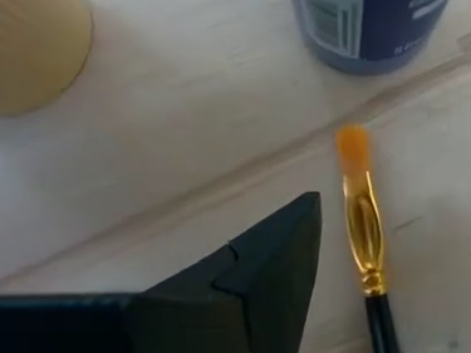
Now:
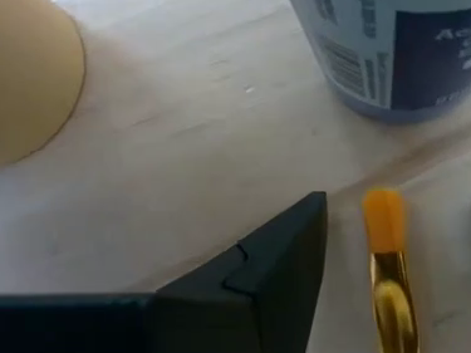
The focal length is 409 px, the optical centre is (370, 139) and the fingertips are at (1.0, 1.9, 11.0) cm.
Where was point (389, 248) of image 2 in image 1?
[358, 172]
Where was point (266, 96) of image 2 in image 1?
[253, 55]
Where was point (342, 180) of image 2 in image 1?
[318, 122]
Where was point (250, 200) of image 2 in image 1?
[241, 141]
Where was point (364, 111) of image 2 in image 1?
[337, 64]
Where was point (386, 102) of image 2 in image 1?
[355, 51]
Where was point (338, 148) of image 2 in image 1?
[314, 97]
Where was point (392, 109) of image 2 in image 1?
[360, 58]
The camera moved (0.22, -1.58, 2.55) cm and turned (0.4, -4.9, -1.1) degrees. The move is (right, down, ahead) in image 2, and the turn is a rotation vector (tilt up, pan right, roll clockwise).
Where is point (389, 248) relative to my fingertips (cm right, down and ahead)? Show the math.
Match in image 1: (358, 172)
Lens distortion: small
Without the rotation = (358, 172) rotated by (-0.4, 4.9, 1.1) degrees = (392, 175)
Parallax in y = 175 − 248 = -73 px
Pixels from centre = 175 − 139 = 36 px
Depth = (focal length × move down − pixels from centre × move ahead) / parallax = (409 × (-1.58) − 36 × 2.55) / (-73) = (-646.22 − 91.8) / (-73) = -738.02 / (-73) = 10.1 cm
Right of the camera = (x − centre x) × depth / focal length = (389 − 370) × 10.1 / 409 = 0.5 cm
Down from the camera = (y − centre y) × depth / focal length = (248 − 139) × 10.1 / 409 = 2.7 cm
Offset = (right, down, depth) − fingertips = (0.5, 2.7, 10.1) − (1.0, 1.9, 11.0) = (-0.5, 0.8, -0.9) cm
Is that point where the fingertips would close? yes
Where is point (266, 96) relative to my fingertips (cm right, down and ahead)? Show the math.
Match in image 1: (253, 55)
Lens distortion: small
Without the rotation = (253, 55) rotated by (-0.4, 4.9, 1.1) degrees = (292, 58)
Parallax in y = 58 − 96 = -38 px
Pixels from centre = 58 − 139 = -81 px
Depth = (focal length × move down − pixels from centre × move ahead) / parallax = (409 × (-1.58) − (-81) × 2.55) / (-38) = (-646.22 − (-206.55)) / (-38) = -439.67 / (-38) = 11.6 cm
Right of the camera = (x − centre x) × depth / focal length = (266 − 370) × 11.6 / 409 = -2.9 cm
Down from the camera = (y − centre y) × depth / focal length = (96 − 139) × 11.6 / 409 = -1.2 cm
Offset = (right, down, depth) − fingertips = (-2.9, -1.2, 11.6) − (1.0, 1.9, 11.0) = (-3.9, -3.1, 0.6) cm
Is that point where the fingertips would close? no
